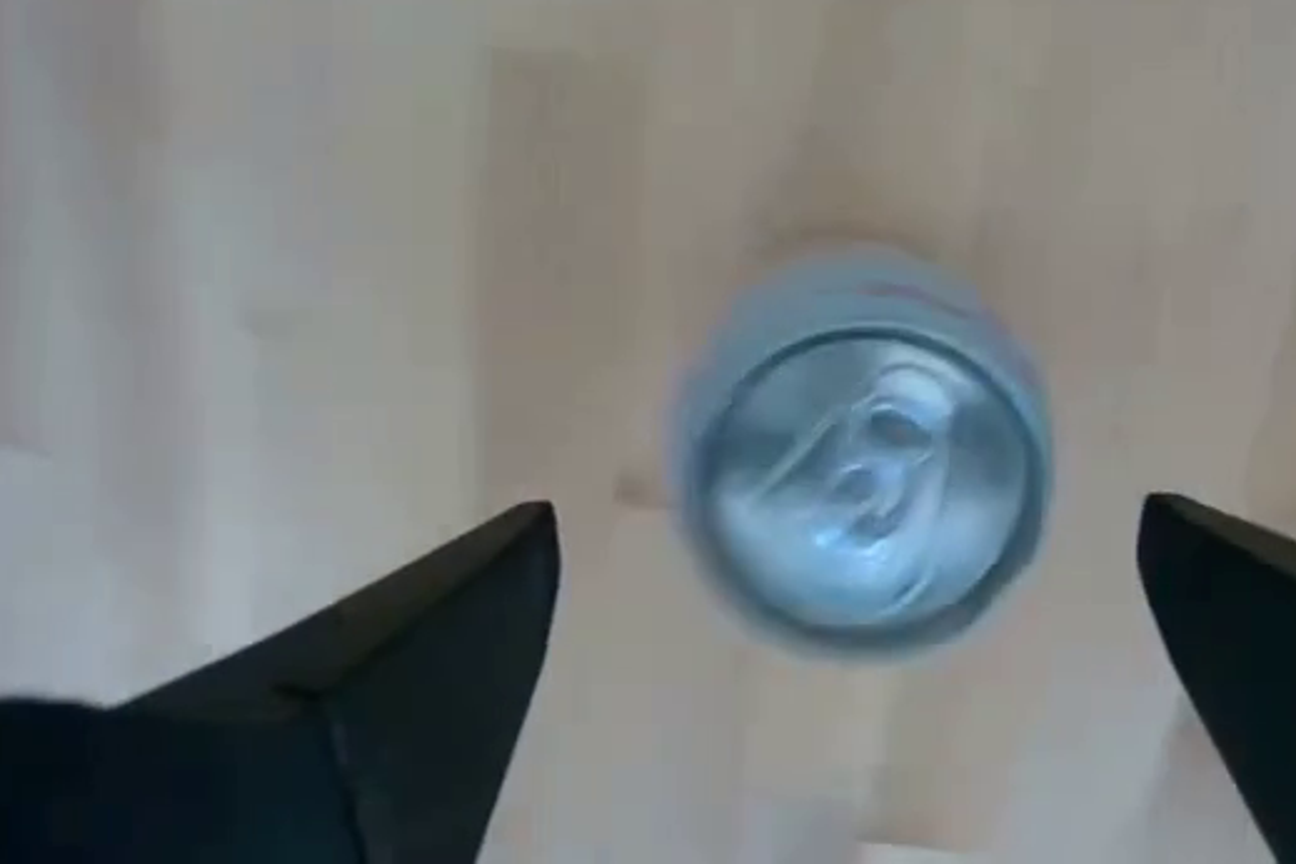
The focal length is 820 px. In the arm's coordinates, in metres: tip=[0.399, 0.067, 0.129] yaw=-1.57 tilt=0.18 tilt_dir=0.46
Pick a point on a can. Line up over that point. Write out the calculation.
Can: pixel (862, 468)
Where the gripper would land: (849, 514)
Offset right in the image ≈ 0.001 m
Offset up in the image ≈ 0.007 m
Image right, in the arm's axes = (cos(yaw), sin(yaw)) = (cos(-1.57), sin(-1.57)) = (0.001, -1.000)
Image up, in the arm's axes = (-sin(yaw), cos(yaw)) = (1.000, 0.001)
Move = offset right × image right + offset up × image up = 0.001 × (0.001, -1.000) + 0.007 × (1.000, 0.001) = (0.007, -0.001) m
New position = tip + move = (0.399, 0.067) + (0.007, -0.001) = (0.406, 0.066) m
Distance to move = √(0.007² + (-0.001)²) = 0.007 m
Lined up already (within 0.02 m)? 0.007 < 0.02, so yes
